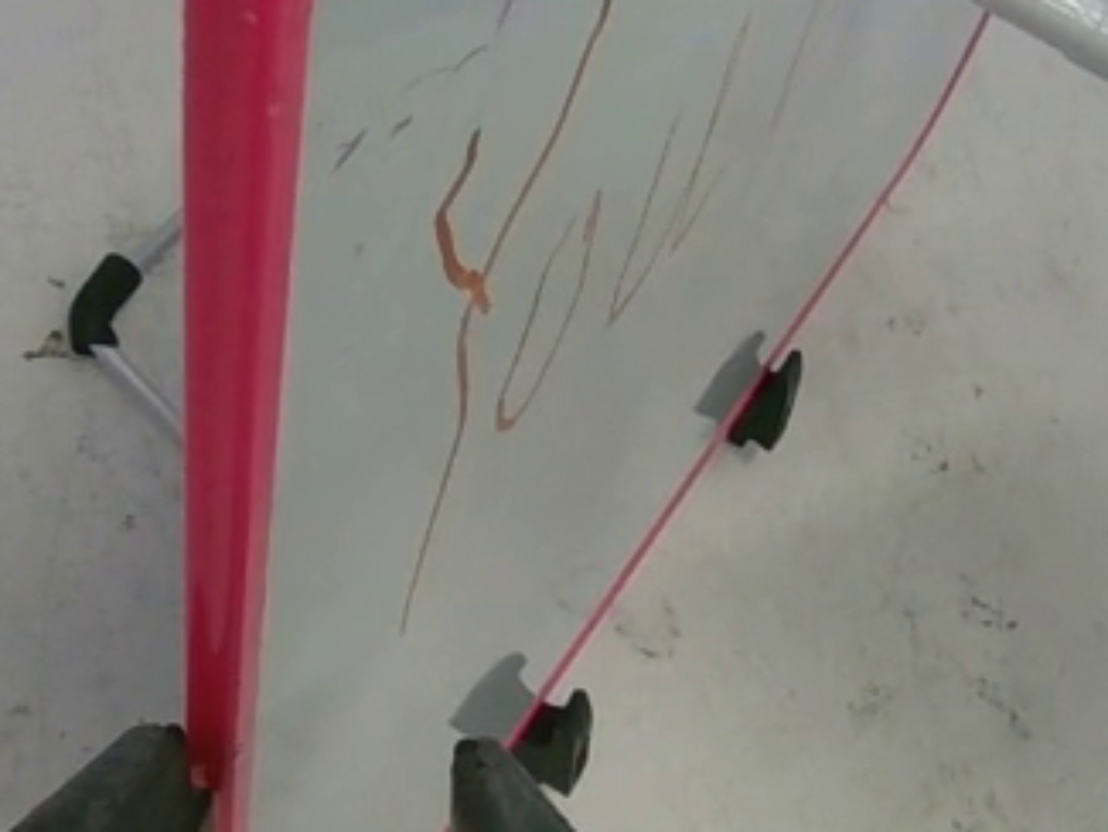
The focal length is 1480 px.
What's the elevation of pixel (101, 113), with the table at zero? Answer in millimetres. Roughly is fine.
about 0 millimeters
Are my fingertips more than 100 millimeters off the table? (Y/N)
Y
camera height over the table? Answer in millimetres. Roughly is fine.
about 318 millimeters
